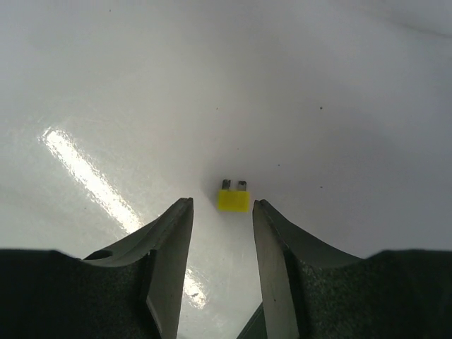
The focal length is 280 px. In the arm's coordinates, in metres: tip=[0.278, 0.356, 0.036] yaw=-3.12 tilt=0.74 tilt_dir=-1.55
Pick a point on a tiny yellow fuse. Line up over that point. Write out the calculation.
Tiny yellow fuse: pixel (231, 200)
Going straight down, the gripper lands at: (218, 196)
Error right in the image ≈ 0.008 m
Error up in the image ≈ -0.002 m
Image right, in the arm's axes = (cos(yaw), sin(yaw)) = (cos(-3.12), sin(-3.12)) = (-1.000, -0.022)
Image up, in the arm's axes = (-sin(yaw), cos(yaw)) = (0.022, -1.000)
Move = error right × image right + error up × image up = 0.008 × (-1.000, -0.022) + (-0.002) × (0.022, -1.000) = (-0.008, 0.002) m
New position = tip + move = (0.278, 0.356) + (-0.008, 0.002) = (0.270, 0.358) m
Distance to move = √((-0.008)² + 0.002²) = 0.008 m
Lined up before the move (within 0.02 m)? 0.008 < 0.02, so yes
